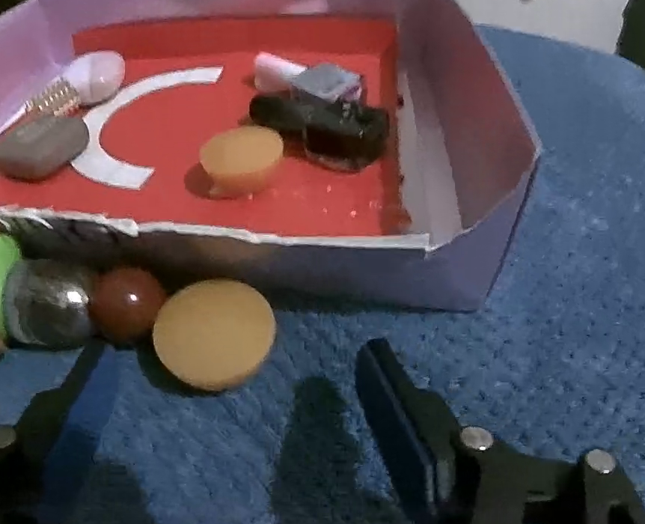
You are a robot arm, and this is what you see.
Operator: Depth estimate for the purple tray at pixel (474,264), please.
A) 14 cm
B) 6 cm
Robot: A)
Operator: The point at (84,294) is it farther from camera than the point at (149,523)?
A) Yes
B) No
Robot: A)
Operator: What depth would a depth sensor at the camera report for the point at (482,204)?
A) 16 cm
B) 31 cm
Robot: A)
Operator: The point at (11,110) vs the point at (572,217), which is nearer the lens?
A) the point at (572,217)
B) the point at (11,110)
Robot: A)
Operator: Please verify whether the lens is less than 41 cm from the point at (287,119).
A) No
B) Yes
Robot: B)
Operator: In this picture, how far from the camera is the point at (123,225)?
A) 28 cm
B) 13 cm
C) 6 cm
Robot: B)
